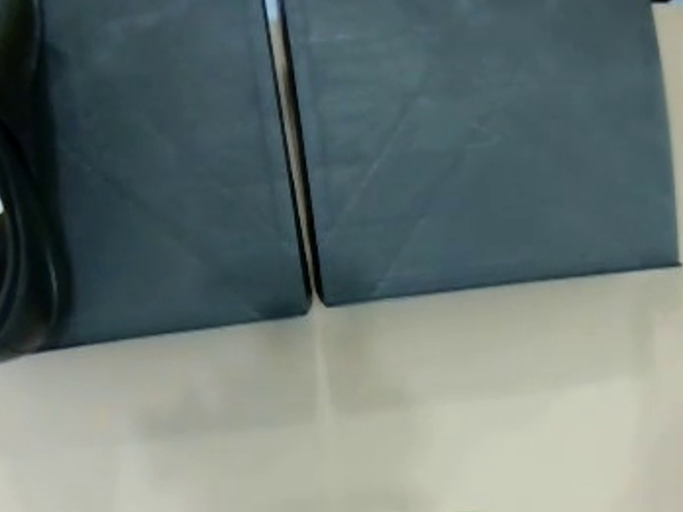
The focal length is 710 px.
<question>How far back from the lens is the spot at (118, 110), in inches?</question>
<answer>The camera is 14.5in from the spot at (118, 110).</answer>
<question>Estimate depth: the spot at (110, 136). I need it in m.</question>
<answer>Around 0.370m.</answer>
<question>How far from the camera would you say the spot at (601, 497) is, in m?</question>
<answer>0.432m from the camera.</answer>
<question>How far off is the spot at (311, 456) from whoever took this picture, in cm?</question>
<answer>I'd estimate 43.2cm.</answer>
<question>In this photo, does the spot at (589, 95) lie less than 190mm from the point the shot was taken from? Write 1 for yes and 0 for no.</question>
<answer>0</answer>
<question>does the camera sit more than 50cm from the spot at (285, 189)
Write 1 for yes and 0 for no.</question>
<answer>0</answer>
